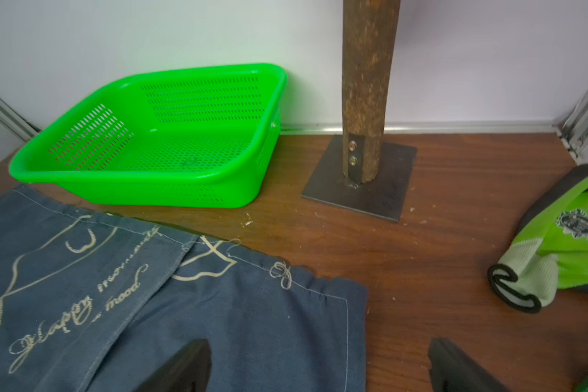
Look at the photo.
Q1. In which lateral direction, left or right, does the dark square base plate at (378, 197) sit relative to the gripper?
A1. right

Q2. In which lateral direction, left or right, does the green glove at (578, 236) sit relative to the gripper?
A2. right

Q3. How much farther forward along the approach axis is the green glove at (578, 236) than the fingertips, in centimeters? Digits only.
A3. 15.7

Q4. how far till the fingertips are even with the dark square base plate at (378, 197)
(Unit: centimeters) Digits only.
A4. 25.5

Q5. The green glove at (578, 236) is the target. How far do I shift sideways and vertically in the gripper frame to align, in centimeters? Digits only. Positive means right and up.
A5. (29.0, -4.4)

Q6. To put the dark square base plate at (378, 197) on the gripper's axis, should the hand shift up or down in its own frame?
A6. down

